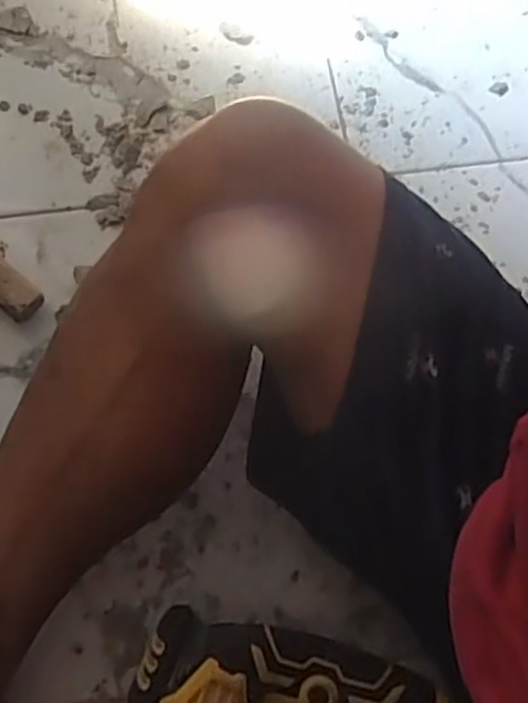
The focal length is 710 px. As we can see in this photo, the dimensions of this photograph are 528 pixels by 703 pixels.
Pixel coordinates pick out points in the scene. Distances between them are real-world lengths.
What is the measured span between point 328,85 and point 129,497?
448mm

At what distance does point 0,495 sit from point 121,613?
0.542 feet

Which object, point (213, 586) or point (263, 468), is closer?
point (263, 468)

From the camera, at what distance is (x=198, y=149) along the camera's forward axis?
455 mm

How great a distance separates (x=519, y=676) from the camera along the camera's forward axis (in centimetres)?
40.7

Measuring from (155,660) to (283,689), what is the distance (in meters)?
0.09

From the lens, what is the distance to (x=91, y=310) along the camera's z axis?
0.47 meters

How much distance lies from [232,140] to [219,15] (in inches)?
12.43

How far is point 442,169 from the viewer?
0.68m

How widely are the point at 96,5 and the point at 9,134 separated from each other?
0.18m

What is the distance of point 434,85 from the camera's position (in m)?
0.70

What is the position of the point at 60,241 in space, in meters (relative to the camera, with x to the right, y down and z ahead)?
(-0.191, -0.106, 0.645)

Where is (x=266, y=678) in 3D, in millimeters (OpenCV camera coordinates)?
(0, 210, 523)

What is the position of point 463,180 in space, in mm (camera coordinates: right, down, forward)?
(193, -170, 676)

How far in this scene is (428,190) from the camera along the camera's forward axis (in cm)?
67.5

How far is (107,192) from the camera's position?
65.6 centimetres

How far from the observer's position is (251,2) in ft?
2.26

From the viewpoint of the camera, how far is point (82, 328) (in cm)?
46.8

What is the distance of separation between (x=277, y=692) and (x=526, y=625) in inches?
7.66
